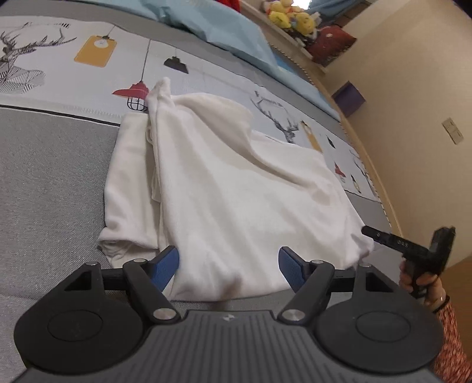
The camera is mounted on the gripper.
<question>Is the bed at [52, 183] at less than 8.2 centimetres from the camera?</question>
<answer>no</answer>
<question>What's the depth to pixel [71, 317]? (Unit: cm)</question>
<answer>The camera is 4.7 centimetres from pixel [71, 317].</answer>
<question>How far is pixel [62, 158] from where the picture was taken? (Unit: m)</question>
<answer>Depth: 0.173 metres.</answer>
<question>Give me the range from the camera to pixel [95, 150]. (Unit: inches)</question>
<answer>Its depth is about 8.0 inches.</answer>
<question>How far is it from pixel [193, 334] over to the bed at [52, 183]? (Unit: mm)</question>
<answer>Roughly 197 millimetres in a straight line.</answer>
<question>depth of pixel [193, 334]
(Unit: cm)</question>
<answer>5.1 centimetres or so.</answer>
